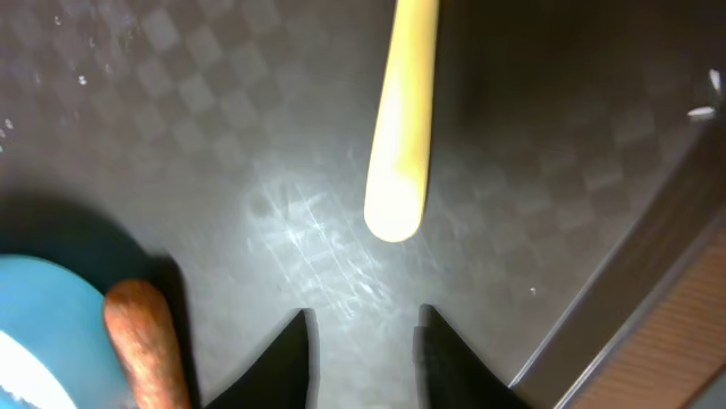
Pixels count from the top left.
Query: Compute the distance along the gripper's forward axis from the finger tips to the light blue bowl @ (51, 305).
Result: 2.2 inches from the fingertips.
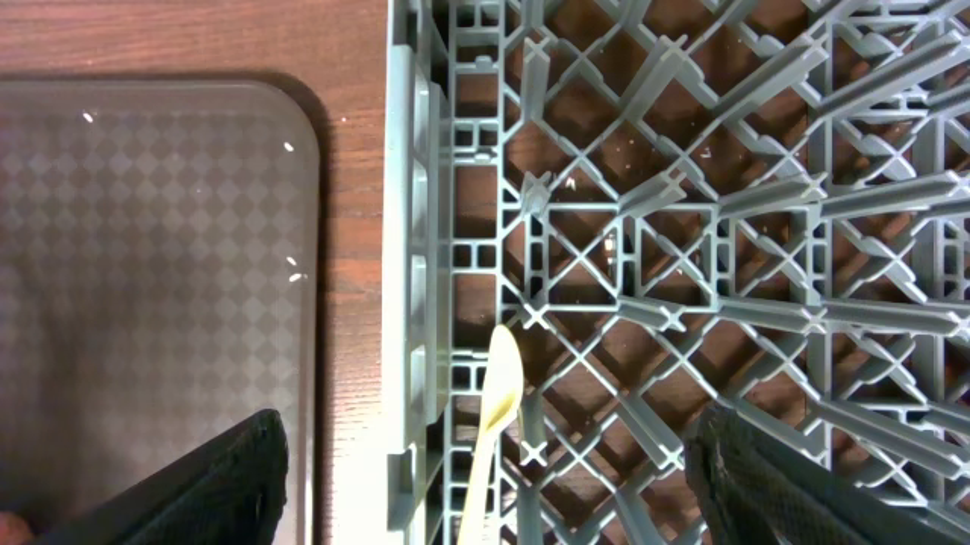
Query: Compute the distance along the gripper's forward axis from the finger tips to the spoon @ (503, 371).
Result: 5.5 inches from the fingertips.
